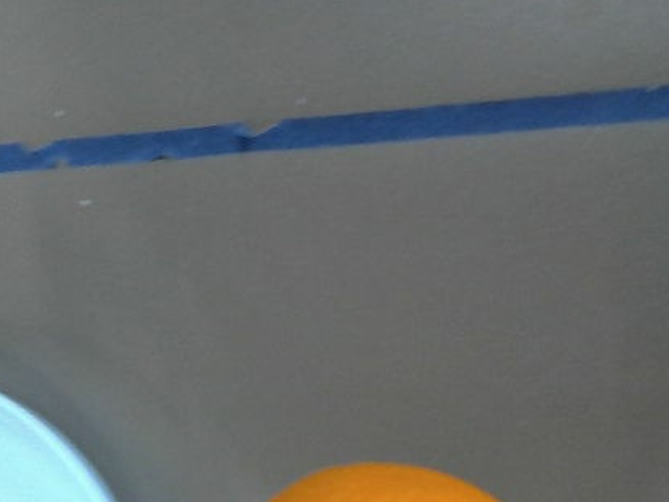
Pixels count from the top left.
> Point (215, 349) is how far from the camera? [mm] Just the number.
243
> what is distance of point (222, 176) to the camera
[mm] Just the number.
244
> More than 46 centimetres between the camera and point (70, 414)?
No
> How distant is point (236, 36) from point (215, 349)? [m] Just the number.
0.102
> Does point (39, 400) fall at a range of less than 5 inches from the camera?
No
